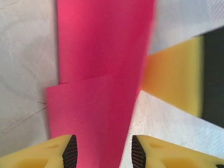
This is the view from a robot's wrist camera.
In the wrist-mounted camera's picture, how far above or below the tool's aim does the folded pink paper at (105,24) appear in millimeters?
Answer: 41 up
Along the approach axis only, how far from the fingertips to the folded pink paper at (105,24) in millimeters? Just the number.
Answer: 67
